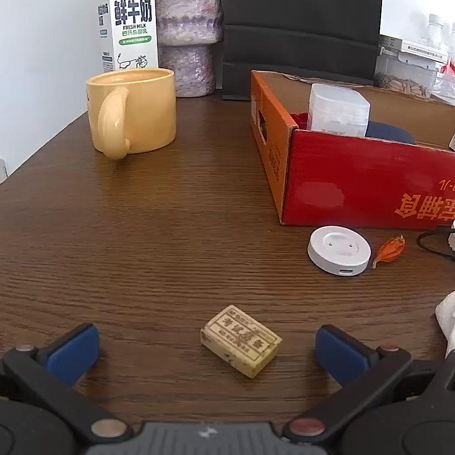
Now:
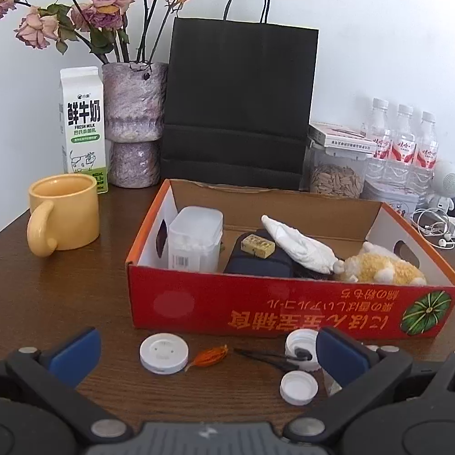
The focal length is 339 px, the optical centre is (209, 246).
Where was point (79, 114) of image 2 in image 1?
[128, 13]
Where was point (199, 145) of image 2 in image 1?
[265, 47]
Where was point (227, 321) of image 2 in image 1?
[395, 207]
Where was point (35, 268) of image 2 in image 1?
[102, 174]
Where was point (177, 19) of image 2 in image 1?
out of view
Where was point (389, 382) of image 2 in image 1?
on the gripper
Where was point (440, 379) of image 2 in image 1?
on the gripper
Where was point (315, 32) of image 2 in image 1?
out of view
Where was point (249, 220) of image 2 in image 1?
hidden
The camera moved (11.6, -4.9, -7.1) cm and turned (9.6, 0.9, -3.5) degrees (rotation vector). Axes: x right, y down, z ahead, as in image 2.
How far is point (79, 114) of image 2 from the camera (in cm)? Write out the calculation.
Same point in image 1: (128, 13)
Lens distortion: too large to triangulate
Depth ≈ 51.6 cm
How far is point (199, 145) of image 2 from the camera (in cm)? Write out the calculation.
Same point in image 1: (265, 47)
Lens distortion: too large to triangulate
Depth ≈ 58.4 cm
